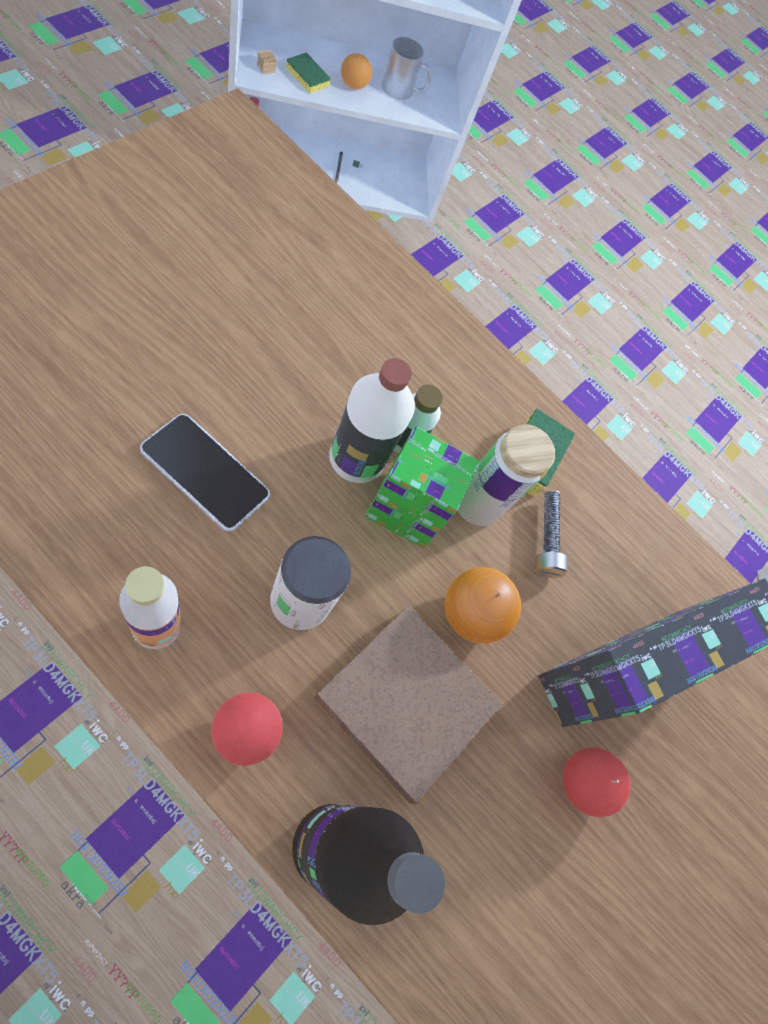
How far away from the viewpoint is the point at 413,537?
78.9cm

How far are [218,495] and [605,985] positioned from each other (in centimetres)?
63.6

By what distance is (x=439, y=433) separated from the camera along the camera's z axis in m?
0.868

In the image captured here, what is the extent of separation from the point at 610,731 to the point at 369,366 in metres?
0.527

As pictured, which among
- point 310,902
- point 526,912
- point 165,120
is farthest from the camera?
point 165,120

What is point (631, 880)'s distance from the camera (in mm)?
718

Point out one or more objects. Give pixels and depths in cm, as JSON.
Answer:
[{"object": "can", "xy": [309, 582], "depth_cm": 62.7}]

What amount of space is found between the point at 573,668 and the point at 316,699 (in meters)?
0.267

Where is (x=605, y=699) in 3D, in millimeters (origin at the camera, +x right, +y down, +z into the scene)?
(217, 184, 669)

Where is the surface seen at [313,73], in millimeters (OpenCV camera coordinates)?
(-168, -1047, 1630)

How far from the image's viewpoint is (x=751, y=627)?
0.688 m

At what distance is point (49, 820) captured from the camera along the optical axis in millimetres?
1210

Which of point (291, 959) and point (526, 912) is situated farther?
point (291, 959)

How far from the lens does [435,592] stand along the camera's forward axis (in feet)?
2.578

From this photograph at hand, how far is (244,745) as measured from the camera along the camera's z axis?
0.618 metres

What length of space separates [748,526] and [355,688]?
1530 millimetres

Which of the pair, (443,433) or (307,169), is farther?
(307,169)

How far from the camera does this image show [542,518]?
0.857 meters
